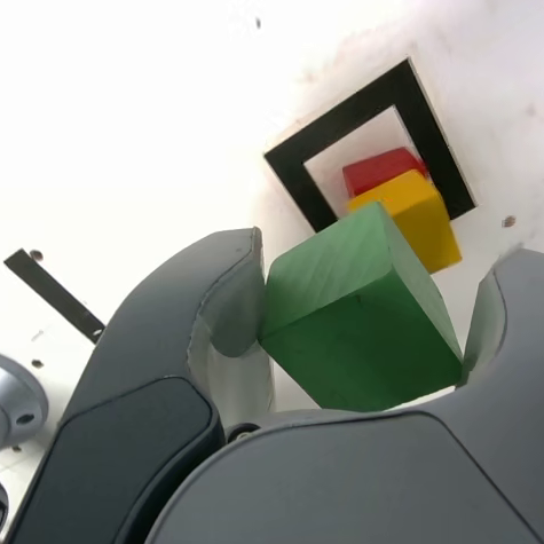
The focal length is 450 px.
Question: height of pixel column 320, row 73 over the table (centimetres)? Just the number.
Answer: 0

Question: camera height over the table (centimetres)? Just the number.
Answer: 27

